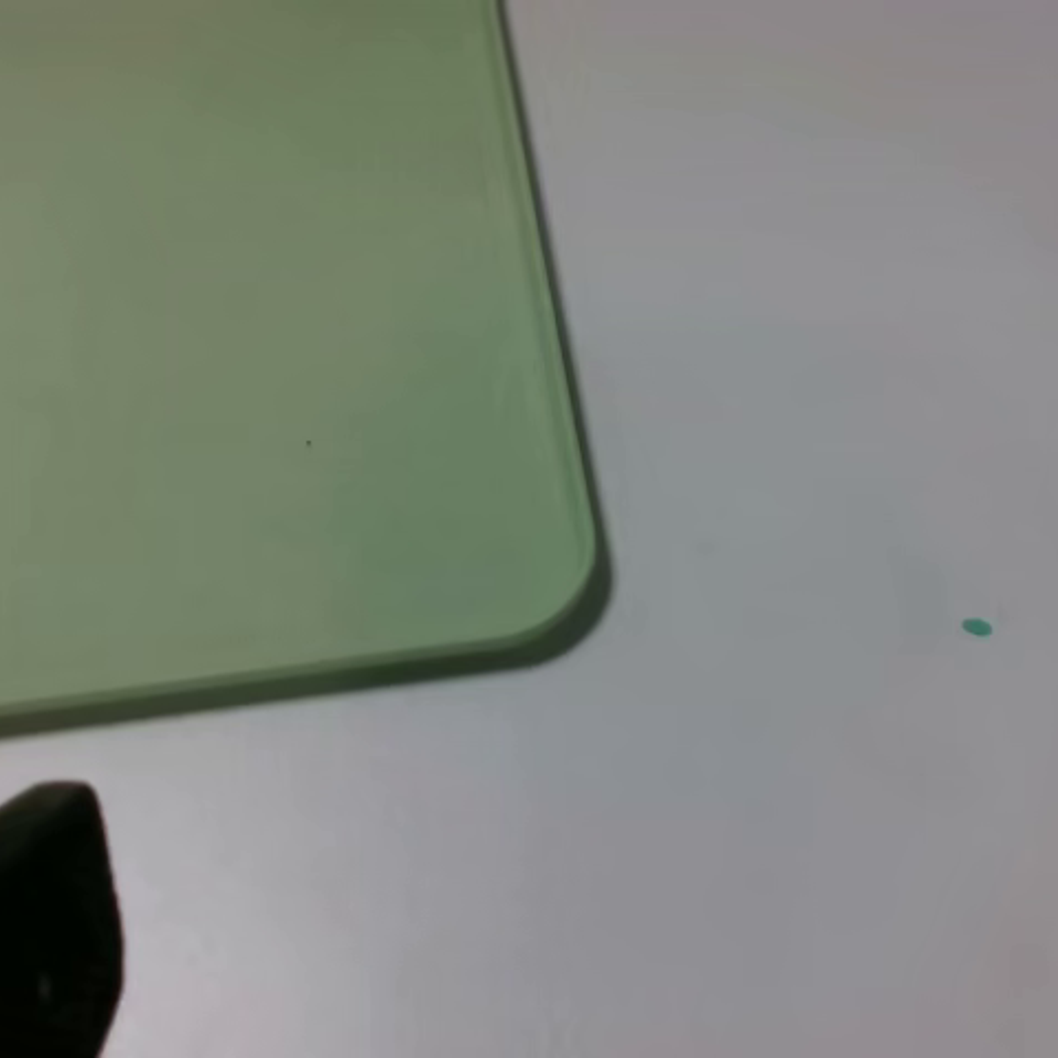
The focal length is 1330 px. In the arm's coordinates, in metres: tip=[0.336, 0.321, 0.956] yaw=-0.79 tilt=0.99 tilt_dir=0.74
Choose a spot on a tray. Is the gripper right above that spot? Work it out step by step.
Tray: pixel (206, 333)
Going straight down, the gripper lands: below the picture
Error right in the picture ≈ -0.122 m
Error up in the picture ≈ 0.262 m
Picture right, in the arm's axes = (cos(yaw), sin(yaw)) = (cos(-0.79), sin(-0.79)) = (0.704, -0.710)
Picture up, in the arm's axes = (-sin(yaw), cos(yaw)) = (0.710, 0.704)
Move = error right · picture right + error up · picture up = -0.122 · (0.704, -0.710) + 0.262 · (0.710, 0.704) = (0.100, 0.271) m
Target = tip + move = (0.336, 0.321) + (0.100, 0.271) = (0.436, 0.592) m
Length of the move = √(0.100² + 0.271²) = 0.289 m
Lined up (within 0.02 m)? 0.289 ≥ 0.02, so no
